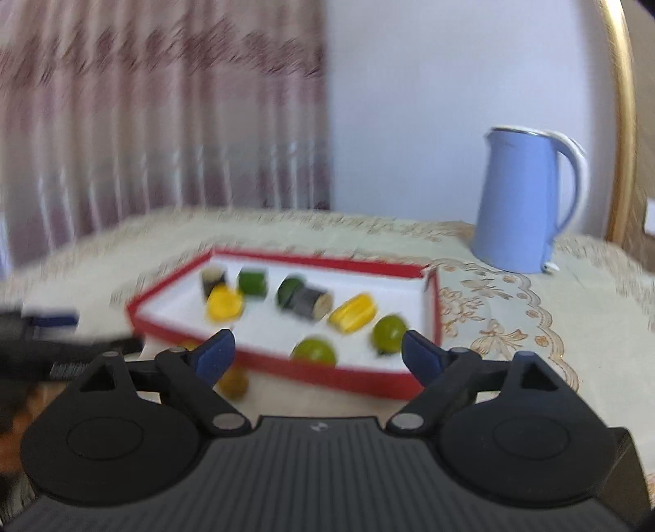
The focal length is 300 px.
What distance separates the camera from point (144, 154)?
3.077ft

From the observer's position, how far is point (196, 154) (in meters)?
1.078

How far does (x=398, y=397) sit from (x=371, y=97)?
1317 millimetres

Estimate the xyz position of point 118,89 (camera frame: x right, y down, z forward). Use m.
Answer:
(-0.671, -0.571, 0.745)

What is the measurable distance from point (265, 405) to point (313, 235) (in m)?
0.416

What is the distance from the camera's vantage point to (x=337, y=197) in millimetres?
1503

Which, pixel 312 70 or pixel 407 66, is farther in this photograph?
pixel 312 70

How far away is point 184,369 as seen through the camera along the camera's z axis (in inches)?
2.99

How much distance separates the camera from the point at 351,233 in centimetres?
60.4

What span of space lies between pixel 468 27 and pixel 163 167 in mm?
1324

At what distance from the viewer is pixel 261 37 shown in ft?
3.455

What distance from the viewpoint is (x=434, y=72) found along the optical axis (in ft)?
3.348

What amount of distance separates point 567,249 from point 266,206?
3.844ft

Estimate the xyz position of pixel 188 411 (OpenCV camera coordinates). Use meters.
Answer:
(-0.031, 0.036, 0.061)

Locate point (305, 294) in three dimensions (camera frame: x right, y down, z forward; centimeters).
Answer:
(-1.3, 3.6, 31.9)

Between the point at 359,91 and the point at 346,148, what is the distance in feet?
0.948

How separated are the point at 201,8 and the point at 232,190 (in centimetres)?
80.8

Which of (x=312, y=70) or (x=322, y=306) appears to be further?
(x=312, y=70)

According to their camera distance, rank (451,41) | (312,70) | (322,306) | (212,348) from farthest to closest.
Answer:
(312,70) > (451,41) > (322,306) > (212,348)

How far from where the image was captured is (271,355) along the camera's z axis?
228mm

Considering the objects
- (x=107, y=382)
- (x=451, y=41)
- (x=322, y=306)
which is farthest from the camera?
(x=451, y=41)

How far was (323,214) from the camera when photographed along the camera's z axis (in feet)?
2.403
